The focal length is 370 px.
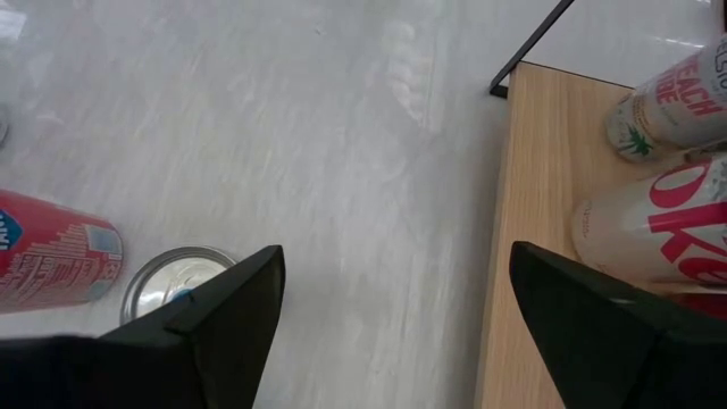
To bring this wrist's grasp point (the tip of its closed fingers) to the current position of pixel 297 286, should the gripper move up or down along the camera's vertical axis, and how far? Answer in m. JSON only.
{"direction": "down", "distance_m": 0.045}

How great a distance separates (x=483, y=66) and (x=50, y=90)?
375 millimetres

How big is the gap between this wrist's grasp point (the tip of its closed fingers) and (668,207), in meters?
0.18

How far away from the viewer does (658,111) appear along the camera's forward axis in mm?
243

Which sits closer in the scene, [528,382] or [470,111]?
[528,382]

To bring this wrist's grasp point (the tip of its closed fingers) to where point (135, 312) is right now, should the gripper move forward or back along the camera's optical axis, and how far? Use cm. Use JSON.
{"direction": "forward", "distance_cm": 3.8}

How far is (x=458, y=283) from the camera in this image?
305 mm

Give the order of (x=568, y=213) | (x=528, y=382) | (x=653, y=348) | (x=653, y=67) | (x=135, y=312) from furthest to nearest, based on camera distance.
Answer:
(x=653, y=67) > (x=568, y=213) > (x=528, y=382) > (x=135, y=312) > (x=653, y=348)

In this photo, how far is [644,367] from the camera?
0.06 metres

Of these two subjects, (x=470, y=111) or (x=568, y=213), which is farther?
(x=470, y=111)

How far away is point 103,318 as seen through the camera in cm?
26.7

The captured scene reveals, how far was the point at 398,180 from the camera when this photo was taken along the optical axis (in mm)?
318

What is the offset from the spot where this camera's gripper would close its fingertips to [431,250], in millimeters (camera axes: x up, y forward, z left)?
(-19, 199, -46)

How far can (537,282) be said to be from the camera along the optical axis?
0.301 feet

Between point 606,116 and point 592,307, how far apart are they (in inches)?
11.41

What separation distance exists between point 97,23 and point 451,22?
1.048ft

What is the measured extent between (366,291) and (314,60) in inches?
8.17

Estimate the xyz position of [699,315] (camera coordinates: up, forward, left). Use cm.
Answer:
(-1.9, 6.4, -5.9)

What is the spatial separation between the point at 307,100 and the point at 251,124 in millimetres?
52

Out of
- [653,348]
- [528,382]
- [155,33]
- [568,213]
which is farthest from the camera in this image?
[155,33]

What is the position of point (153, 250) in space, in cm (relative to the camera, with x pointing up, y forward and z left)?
(-3.5, 28.1, 16.0)

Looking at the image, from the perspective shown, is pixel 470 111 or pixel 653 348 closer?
pixel 653 348

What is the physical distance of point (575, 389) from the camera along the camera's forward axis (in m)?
0.08

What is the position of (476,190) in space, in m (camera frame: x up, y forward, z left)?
(0.013, 0.324, -0.099)

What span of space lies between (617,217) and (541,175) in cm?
6.4

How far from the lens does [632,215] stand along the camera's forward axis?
22.2 cm

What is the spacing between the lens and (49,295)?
205 mm
